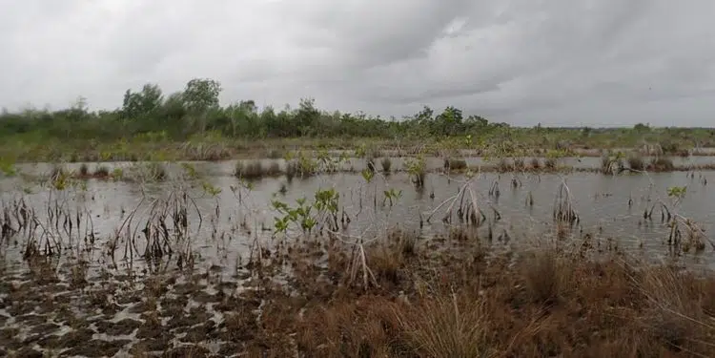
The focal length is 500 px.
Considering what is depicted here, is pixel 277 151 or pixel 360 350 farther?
pixel 277 151

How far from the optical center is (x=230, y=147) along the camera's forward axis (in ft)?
124

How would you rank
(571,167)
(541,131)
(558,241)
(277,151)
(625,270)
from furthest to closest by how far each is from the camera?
(541,131) > (277,151) > (571,167) > (558,241) > (625,270)

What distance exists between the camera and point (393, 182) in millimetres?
19328

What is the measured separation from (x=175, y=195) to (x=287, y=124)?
45051 mm

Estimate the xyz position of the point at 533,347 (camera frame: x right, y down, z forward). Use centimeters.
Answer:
(166, 160, 473)

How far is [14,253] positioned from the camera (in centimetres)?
890

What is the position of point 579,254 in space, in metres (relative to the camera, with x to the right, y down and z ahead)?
(3.77, 1.28, 8.49)

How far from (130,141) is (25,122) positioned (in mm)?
11716

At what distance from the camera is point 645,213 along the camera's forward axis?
11477 millimetres

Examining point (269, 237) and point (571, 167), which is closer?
point (269, 237)

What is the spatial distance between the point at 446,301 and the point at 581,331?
1500mm

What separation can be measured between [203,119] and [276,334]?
4708 cm

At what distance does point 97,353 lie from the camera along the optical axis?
4.91 m

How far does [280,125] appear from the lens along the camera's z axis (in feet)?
178

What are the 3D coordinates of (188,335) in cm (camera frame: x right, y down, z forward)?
(-180, 166, 532)

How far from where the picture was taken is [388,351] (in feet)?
15.2

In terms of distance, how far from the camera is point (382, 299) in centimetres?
624

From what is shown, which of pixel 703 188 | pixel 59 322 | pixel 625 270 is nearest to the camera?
pixel 59 322

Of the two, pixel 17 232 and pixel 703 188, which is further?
pixel 703 188

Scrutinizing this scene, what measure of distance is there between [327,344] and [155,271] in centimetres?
399

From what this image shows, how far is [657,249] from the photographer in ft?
29.2

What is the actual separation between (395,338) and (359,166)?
848 inches
